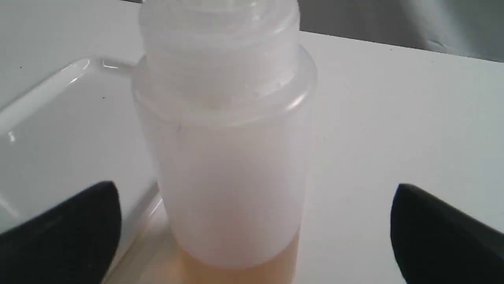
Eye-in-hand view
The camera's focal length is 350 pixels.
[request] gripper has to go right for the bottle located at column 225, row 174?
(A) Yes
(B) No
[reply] B
